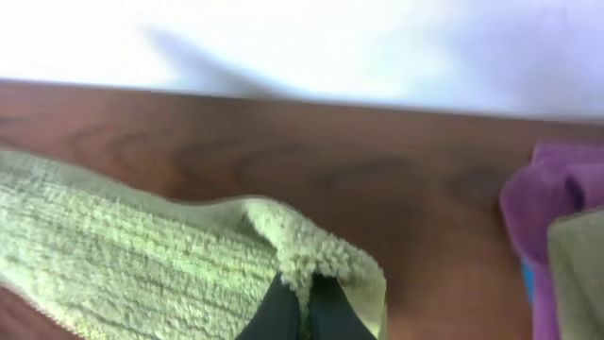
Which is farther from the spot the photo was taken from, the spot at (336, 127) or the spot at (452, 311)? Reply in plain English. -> It would be the spot at (336, 127).
